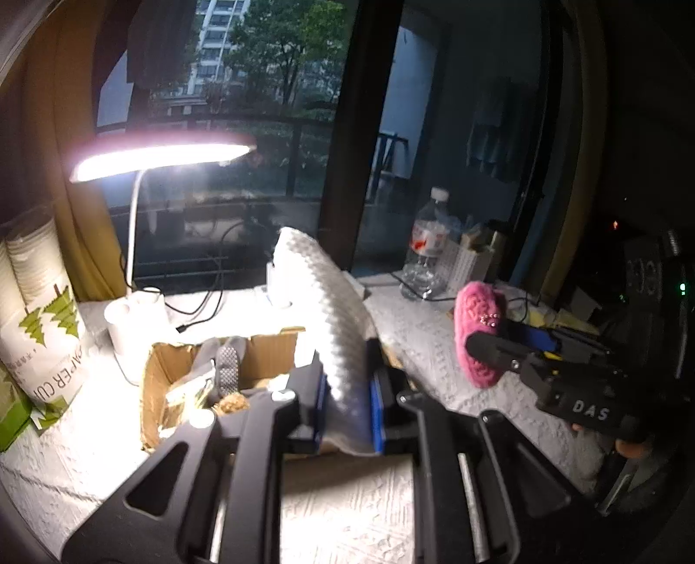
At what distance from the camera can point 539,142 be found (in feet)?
2.403

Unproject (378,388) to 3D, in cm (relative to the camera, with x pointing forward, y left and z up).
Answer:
(8.3, -1.1, -3.6)

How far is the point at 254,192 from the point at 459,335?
19.24 inches

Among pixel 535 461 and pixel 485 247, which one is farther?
pixel 485 247

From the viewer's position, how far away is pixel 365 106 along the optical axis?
43.0cm

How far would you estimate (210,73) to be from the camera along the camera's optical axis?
335 millimetres

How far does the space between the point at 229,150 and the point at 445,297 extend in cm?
50.5

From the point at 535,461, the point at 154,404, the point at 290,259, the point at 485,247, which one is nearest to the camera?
the point at 535,461

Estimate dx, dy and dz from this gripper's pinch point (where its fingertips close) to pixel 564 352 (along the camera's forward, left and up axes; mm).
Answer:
(20, -173, -23)

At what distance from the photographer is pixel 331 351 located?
0.309 feet

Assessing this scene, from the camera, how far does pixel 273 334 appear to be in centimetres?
28.1

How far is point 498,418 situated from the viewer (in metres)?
0.064

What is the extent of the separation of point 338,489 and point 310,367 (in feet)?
0.653

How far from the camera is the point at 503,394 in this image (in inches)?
12.78

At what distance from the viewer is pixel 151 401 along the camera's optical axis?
0.608 ft

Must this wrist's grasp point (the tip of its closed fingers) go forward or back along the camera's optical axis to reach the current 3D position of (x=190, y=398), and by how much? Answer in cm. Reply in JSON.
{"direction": "forward", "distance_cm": 6.4}

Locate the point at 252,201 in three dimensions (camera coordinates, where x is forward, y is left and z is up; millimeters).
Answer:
(520, 195, 166)

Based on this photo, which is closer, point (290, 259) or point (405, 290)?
point (290, 259)

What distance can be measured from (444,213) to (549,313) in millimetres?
340

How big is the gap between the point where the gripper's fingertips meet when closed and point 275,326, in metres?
0.287

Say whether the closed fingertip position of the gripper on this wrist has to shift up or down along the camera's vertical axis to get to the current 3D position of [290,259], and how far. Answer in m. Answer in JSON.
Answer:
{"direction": "up", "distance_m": 0.045}

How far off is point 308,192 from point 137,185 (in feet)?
1.317

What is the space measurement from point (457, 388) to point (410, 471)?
0.497 feet

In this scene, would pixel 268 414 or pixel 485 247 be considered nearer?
pixel 268 414

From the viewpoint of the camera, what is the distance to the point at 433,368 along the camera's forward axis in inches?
14.38

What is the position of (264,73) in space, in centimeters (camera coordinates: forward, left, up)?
(38.4, 15.6, 40.1)

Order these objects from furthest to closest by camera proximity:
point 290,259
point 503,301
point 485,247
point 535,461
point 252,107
1. point 485,247
2. point 252,107
3. point 503,301
4. point 290,259
5. point 535,461
